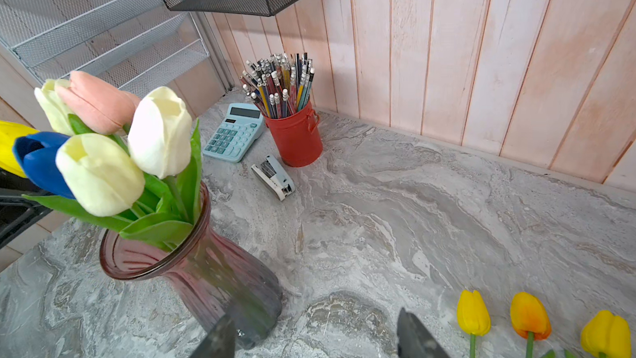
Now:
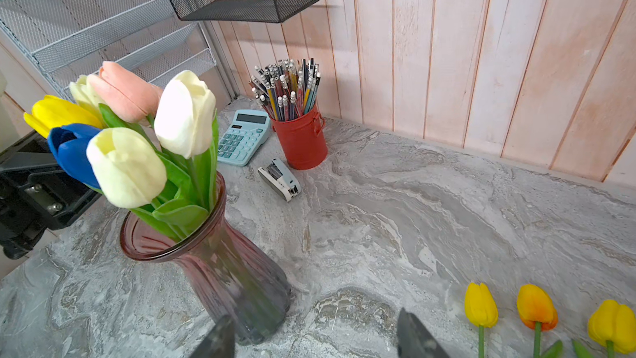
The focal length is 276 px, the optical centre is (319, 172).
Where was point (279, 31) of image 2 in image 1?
[273, 21]
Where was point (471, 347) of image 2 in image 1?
[462, 356]
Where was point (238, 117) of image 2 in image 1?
[232, 111]
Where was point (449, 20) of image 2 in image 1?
[449, 14]
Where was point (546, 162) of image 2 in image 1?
[545, 162]
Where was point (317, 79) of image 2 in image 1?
[311, 75]
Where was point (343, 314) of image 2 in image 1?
[334, 319]
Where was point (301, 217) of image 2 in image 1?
[294, 217]
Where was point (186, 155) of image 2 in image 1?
[160, 176]
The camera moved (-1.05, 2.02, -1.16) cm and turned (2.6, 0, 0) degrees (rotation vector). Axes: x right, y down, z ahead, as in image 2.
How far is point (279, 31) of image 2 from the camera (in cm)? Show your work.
Match in image 1: (273, 21)
Lens distortion: small, but non-square pixels can throw off triangulation
Depth ≈ 67.7 cm
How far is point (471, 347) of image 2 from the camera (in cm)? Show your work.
Match in image 1: (462, 356)
Lens distortion: small, but non-square pixels can throw off triangulation
Depth ≈ 30.9 cm
